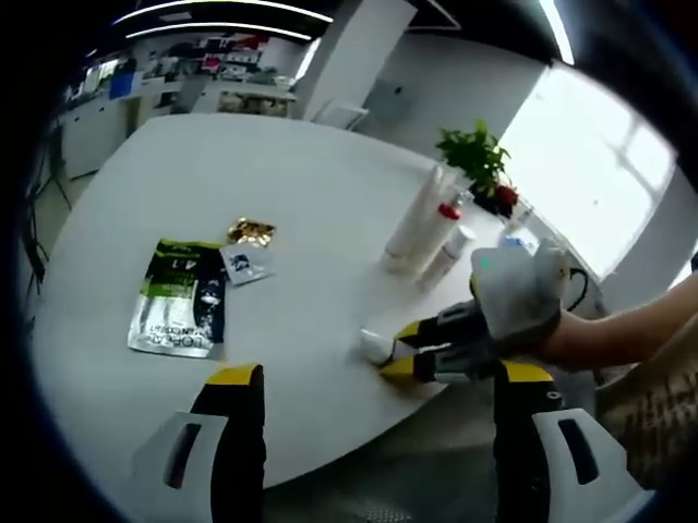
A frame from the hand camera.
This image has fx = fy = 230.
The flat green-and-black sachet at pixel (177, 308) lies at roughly 172 millimetres from the camera.
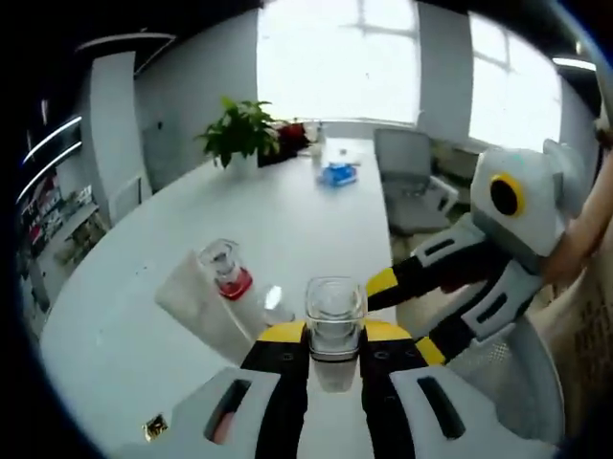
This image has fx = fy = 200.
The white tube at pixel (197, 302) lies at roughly 139 millimetres from the camera.
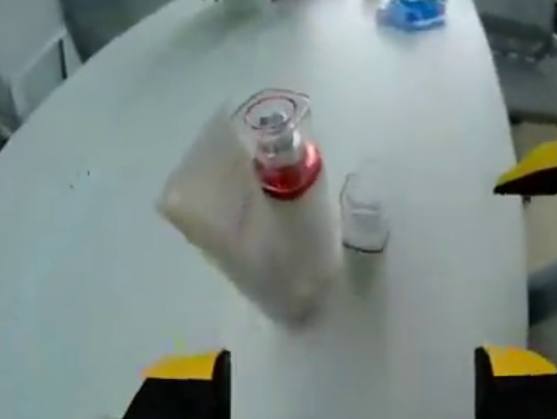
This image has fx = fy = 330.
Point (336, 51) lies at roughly 525 millimetres from the camera.
